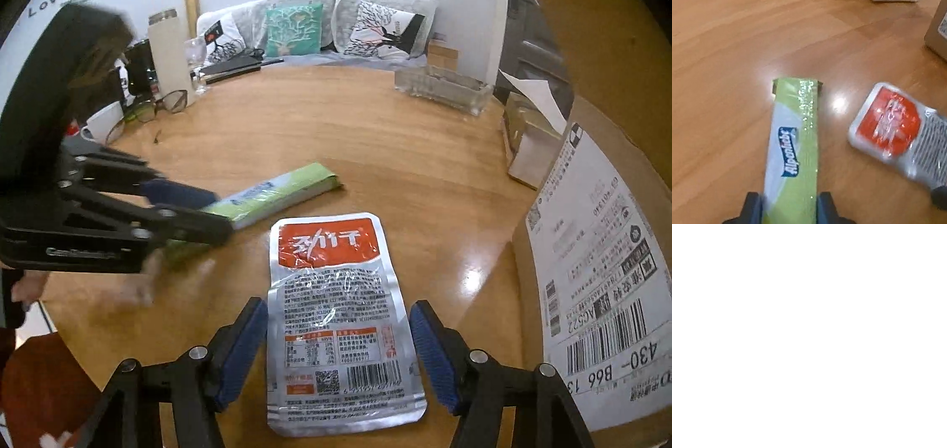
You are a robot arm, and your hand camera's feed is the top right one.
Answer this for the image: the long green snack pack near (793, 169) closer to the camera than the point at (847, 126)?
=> Yes
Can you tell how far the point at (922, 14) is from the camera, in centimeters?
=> 30.5cm
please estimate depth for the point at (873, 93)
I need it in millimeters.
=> 176mm
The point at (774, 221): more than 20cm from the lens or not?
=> No
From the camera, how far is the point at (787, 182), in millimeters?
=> 123mm
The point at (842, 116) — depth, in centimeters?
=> 17.2cm
